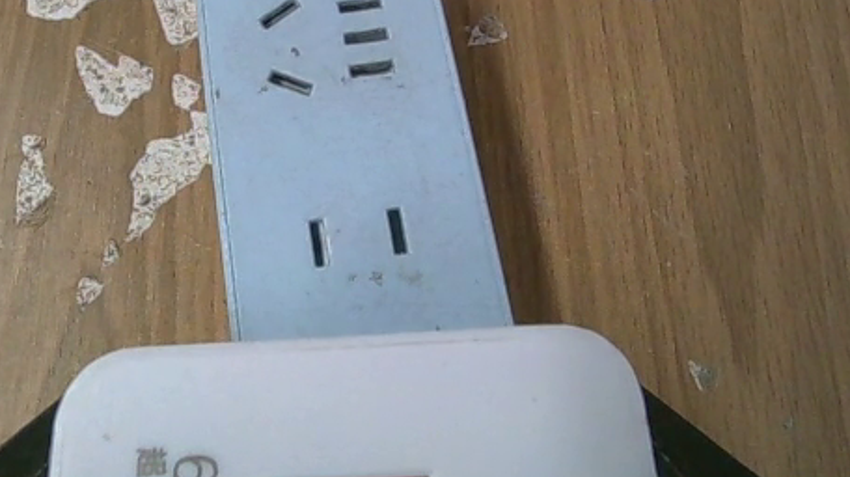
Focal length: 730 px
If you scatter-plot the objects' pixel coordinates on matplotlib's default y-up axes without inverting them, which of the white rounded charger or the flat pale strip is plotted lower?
the flat pale strip
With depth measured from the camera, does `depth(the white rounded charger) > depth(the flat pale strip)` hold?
no
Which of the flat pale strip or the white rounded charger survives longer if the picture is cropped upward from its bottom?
the flat pale strip
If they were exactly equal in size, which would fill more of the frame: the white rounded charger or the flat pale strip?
the white rounded charger
